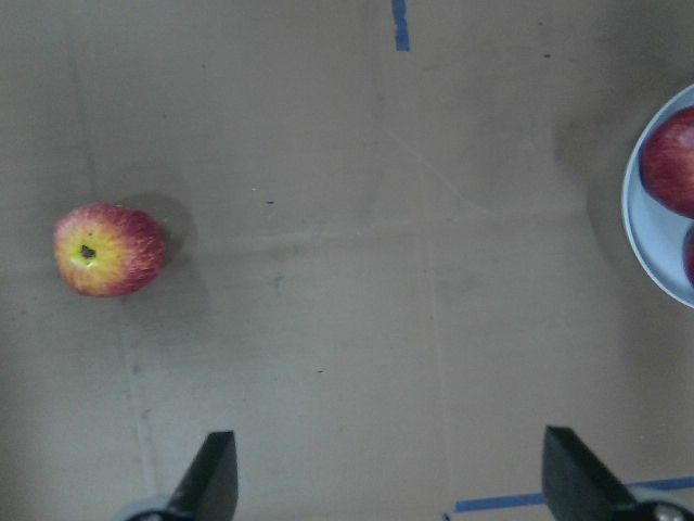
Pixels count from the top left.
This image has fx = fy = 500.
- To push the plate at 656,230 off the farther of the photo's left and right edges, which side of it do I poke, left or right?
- right
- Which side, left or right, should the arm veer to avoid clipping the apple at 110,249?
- right
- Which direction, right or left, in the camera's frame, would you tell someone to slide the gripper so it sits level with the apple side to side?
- left
